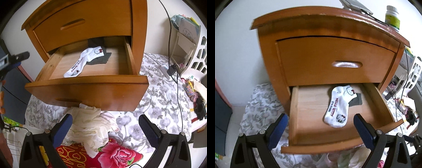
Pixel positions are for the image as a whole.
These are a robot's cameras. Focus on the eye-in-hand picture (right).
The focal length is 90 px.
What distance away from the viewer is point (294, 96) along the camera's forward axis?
28.1cm

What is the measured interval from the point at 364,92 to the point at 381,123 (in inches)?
7.20

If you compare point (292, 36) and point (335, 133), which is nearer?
point (292, 36)

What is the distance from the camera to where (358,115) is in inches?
3.89

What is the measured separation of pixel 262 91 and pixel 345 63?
2.201 ft

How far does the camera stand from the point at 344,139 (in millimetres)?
225

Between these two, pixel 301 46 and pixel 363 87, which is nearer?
pixel 301 46

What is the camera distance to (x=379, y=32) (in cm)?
15.5

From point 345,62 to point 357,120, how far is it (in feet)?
0.571

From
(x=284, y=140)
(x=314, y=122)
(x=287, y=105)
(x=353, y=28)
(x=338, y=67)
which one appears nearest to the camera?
(x=353, y=28)

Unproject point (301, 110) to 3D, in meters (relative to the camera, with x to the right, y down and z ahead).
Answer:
(-0.064, 0.100, 0.308)

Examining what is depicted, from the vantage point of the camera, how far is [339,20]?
0.468 feet

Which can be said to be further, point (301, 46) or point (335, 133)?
point (335, 133)

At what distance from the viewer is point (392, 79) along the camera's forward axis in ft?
2.609

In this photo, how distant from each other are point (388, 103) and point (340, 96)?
54.5 centimetres

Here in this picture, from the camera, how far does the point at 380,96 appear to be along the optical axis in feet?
0.927

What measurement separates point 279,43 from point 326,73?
152mm

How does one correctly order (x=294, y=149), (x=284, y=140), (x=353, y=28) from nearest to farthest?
(x=294, y=149) < (x=353, y=28) < (x=284, y=140)

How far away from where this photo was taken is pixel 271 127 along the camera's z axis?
0.075 meters

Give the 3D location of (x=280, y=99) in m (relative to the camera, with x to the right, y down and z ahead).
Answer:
(-0.140, 0.056, 0.290)

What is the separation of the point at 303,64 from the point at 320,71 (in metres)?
0.051

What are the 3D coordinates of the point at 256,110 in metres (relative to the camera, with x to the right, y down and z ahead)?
(-0.447, 0.182, 0.462)

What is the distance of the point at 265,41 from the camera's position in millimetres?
153
